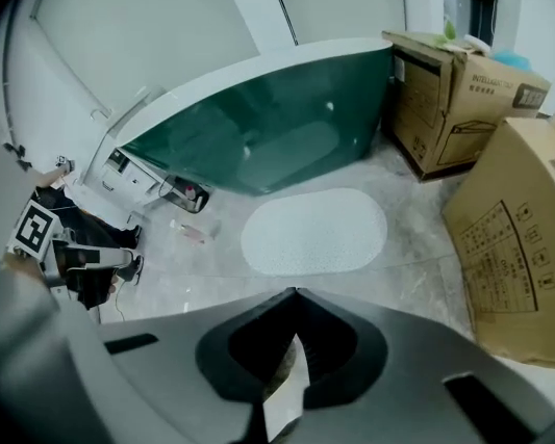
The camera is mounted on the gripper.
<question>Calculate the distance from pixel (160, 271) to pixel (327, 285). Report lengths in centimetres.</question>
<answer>114.3 cm</answer>
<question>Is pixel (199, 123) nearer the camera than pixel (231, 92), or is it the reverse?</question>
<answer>pixel (231, 92)</answer>
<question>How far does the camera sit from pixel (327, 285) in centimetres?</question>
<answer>57.6 cm</answer>
